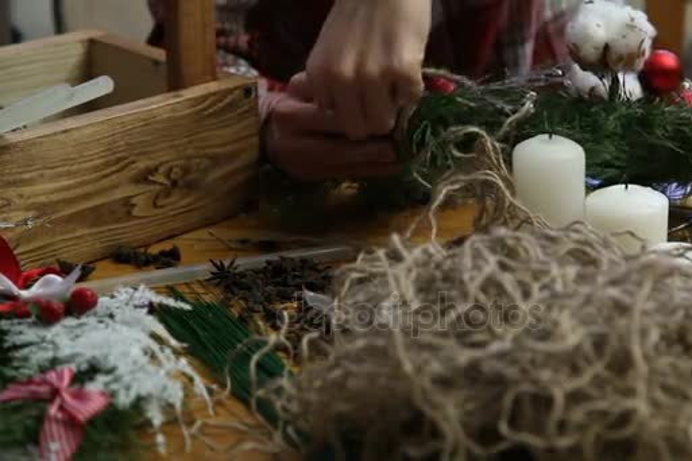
spatial distance the white plastic stick seen at (208,268) to the white pillar candle seen at (551,178): 25 centimeters
the second white pillar candle seen at (630,214) grip opening: 6 centimeters
true width of the white pillar candle seen at (551,178): 5 centimeters
the white plastic stick seen at (208,268) z-depth: 130 centimeters
